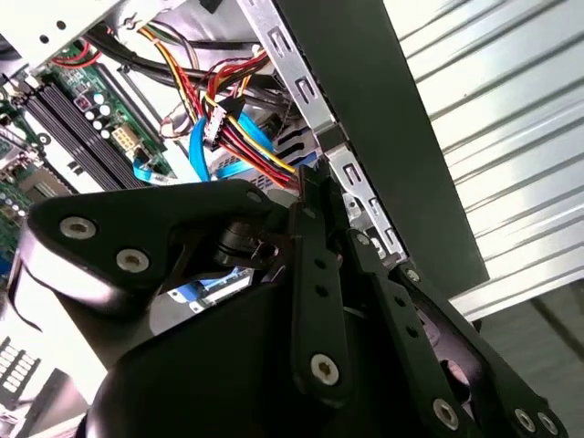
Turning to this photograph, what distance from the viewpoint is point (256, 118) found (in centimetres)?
31.6

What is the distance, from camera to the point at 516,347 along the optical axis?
137.3 cm

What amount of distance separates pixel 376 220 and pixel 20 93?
0.289 metres

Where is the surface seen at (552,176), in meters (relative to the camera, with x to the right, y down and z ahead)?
(0.275, -0.043, 0.375)

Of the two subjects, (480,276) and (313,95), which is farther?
(480,276)

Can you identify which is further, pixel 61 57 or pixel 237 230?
pixel 61 57

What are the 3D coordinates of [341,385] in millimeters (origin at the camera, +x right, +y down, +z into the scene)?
(9, 29, 62)

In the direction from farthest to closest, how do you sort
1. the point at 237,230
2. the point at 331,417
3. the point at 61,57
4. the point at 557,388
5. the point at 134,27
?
the point at 557,388, the point at 61,57, the point at 134,27, the point at 237,230, the point at 331,417

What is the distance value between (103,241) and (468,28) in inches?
13.20

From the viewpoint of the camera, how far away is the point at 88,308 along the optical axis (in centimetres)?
6.9

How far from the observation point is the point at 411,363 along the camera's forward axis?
74 millimetres

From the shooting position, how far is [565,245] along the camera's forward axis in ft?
1.381

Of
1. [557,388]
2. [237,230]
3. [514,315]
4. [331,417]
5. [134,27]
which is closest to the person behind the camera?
[331,417]

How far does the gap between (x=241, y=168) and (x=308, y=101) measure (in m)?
0.119

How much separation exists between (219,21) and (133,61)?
0.080 meters

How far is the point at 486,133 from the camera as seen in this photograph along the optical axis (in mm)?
348

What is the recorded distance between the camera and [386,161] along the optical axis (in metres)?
0.170

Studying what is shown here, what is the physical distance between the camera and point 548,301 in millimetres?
1245

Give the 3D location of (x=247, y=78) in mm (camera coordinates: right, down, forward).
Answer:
(-29, -92, 240)

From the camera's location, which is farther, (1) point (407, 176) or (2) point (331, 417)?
(1) point (407, 176)

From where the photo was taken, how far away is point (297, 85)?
155 mm

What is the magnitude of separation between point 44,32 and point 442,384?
18.6cm

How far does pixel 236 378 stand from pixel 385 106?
131mm
